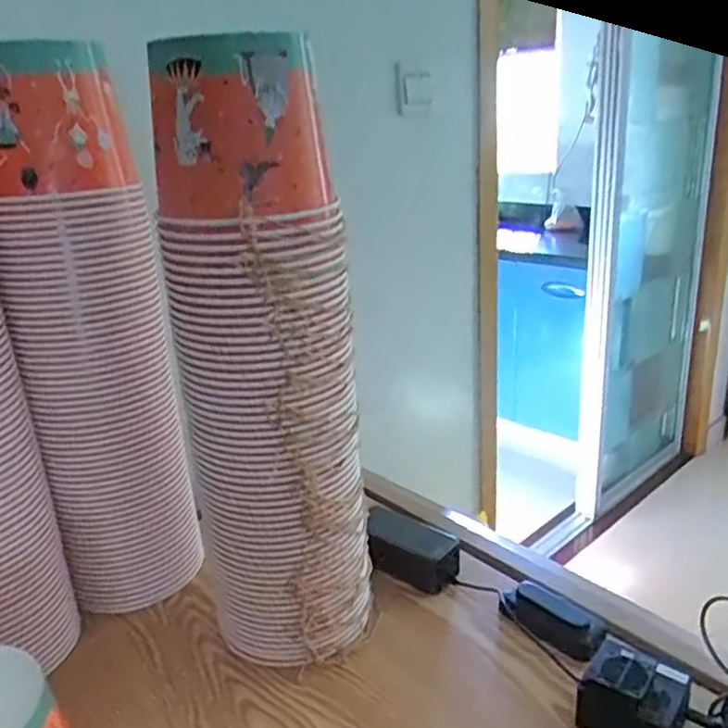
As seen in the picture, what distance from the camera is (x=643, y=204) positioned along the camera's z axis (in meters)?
2.195

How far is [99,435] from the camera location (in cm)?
72.2

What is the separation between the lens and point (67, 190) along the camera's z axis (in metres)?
0.649

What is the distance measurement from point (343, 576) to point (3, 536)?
1.085 feet

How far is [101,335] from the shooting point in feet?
2.287

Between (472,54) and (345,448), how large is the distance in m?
1.088

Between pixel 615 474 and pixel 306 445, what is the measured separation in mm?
2124

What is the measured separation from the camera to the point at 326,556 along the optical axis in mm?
645

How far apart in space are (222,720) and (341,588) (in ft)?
0.520

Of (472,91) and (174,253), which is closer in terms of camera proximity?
(174,253)

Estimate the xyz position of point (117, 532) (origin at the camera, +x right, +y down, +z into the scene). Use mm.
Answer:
(-275, 187, 755)

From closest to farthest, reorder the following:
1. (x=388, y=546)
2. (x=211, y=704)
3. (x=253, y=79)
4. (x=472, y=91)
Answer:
(x=253, y=79)
(x=211, y=704)
(x=388, y=546)
(x=472, y=91)

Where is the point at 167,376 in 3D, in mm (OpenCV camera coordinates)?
(-212, 13, 729)

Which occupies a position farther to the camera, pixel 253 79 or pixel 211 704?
pixel 211 704

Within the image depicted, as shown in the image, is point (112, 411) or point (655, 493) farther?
point (655, 493)

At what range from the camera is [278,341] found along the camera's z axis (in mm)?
559

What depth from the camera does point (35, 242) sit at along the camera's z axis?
2.152 ft

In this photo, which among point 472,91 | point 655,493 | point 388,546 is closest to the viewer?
point 388,546

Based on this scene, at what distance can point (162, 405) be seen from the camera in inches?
29.06

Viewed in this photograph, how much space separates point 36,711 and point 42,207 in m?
0.437

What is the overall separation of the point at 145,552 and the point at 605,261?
191.7 cm

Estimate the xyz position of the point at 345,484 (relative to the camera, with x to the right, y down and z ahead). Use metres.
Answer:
(-0.017, 0.115, 0.646)

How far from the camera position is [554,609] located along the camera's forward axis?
70.9cm
